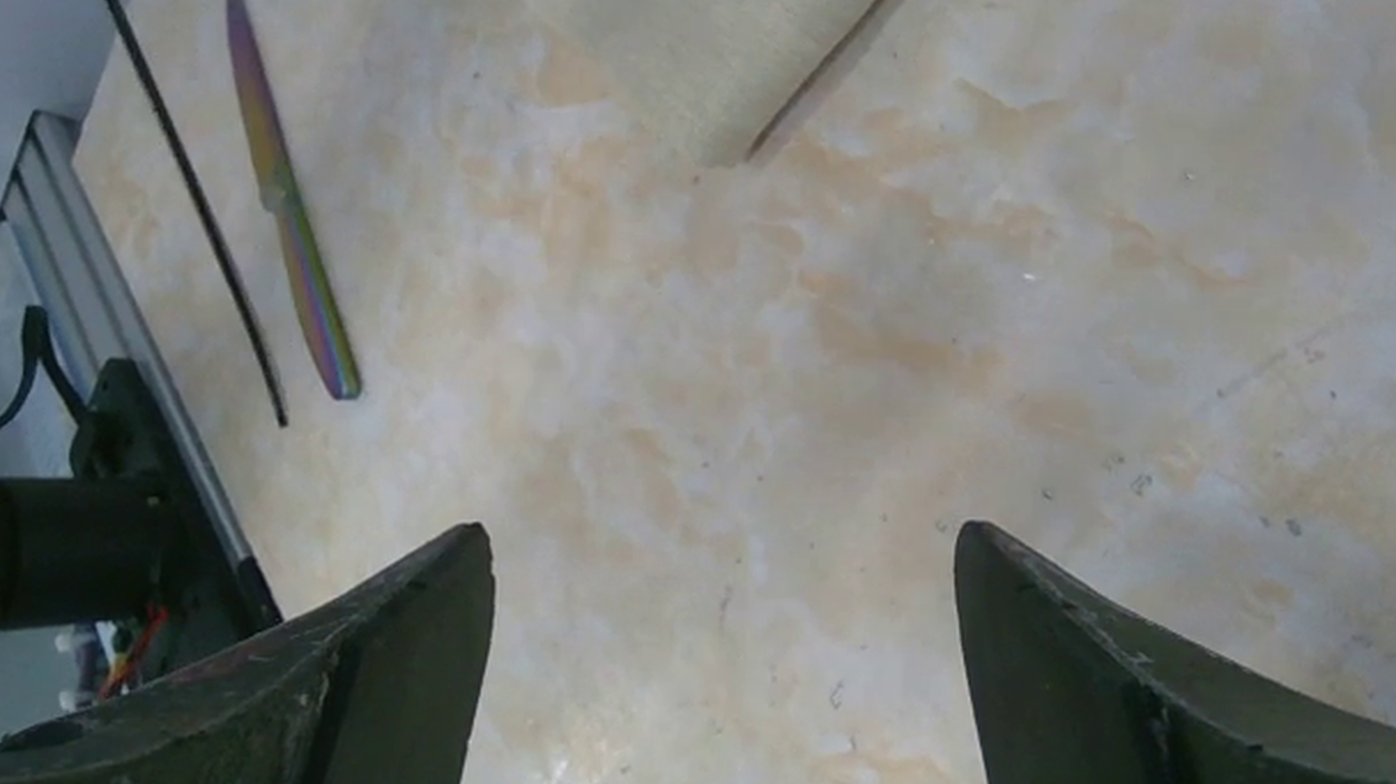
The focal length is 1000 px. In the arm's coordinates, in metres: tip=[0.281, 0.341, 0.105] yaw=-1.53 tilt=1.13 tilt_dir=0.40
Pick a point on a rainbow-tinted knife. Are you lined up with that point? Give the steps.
Rainbow-tinted knife: pixel (320, 316)
Spot straight below the gripper: (969, 547)
Error right in the image ≈ -0.257 m
Error up in the image ≈ 0.087 m
Image right, in the arm's axes = (cos(yaw), sin(yaw)) = (cos(-1.53), sin(-1.53)) = (0.041, -0.999)
Image up, in the arm's axes = (-sin(yaw), cos(yaw)) = (0.999, 0.041)
Move = error right × image right + error up × image up = -0.257 × (0.041, -0.999) + 0.087 × (0.999, 0.041) = (0.076, 0.260) m
Target = tip + move = (0.281, 0.341) + (0.076, 0.260) = (0.357, 0.601) m
Length of the move = √(0.076² + 0.260²) = 0.271 m
Lined up (within 0.02 m)? 0.271 ≥ 0.02, so no
